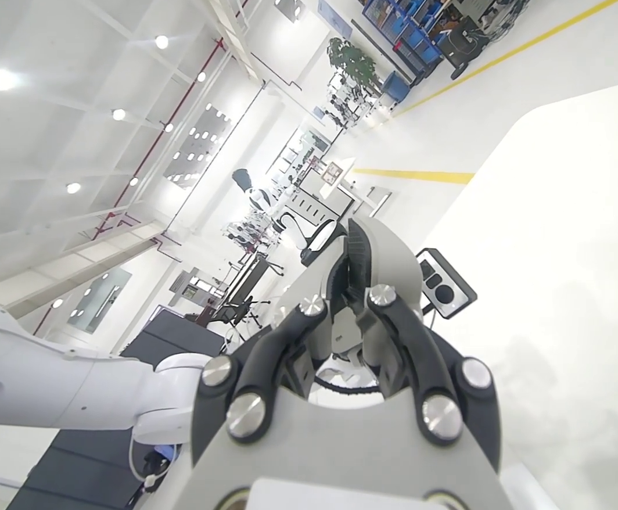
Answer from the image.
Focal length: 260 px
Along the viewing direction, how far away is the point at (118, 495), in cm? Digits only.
417.4
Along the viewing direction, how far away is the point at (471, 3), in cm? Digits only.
249.7
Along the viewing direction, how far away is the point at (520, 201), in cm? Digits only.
43.5
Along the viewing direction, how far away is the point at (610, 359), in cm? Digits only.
23.8
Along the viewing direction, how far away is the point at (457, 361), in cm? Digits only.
7.2
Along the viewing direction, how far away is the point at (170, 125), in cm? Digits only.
631.5
